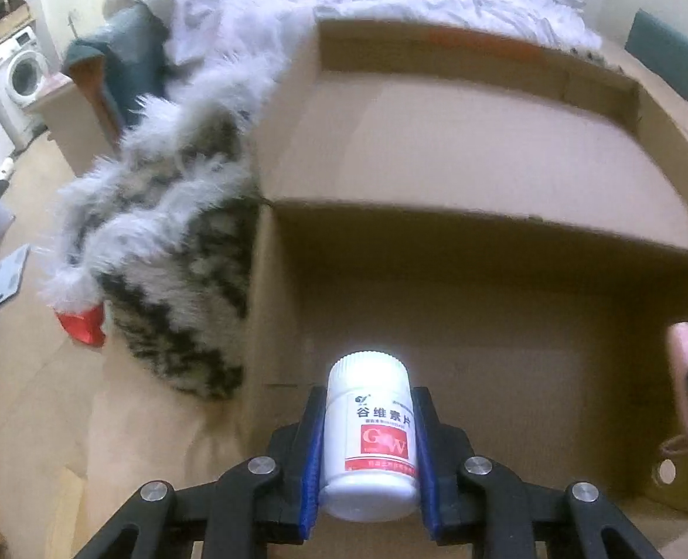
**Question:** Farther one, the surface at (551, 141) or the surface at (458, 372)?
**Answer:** the surface at (458, 372)

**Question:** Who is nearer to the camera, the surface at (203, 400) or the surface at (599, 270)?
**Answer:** the surface at (599, 270)

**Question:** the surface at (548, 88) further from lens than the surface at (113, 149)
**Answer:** no

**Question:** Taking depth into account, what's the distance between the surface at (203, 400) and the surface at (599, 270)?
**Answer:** about 301 mm

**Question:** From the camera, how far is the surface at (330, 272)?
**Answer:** about 252 mm

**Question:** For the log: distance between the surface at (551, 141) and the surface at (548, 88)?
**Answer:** about 95 mm

